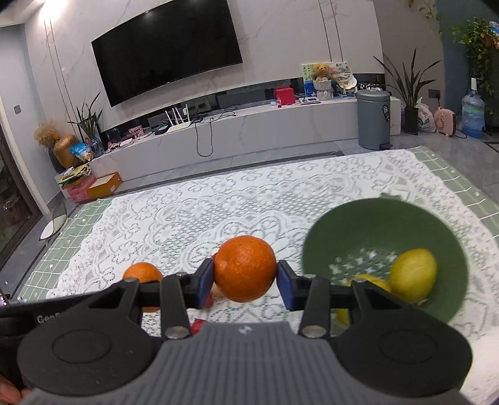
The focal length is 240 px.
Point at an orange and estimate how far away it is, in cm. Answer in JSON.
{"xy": [245, 260], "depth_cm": 12.9}
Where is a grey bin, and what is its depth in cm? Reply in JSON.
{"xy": [373, 103], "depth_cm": 125.6}
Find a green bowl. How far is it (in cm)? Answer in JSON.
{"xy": [359, 238], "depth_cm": 30.1}
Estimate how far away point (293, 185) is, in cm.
50.5
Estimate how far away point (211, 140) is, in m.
1.734
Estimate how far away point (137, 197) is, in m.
0.642
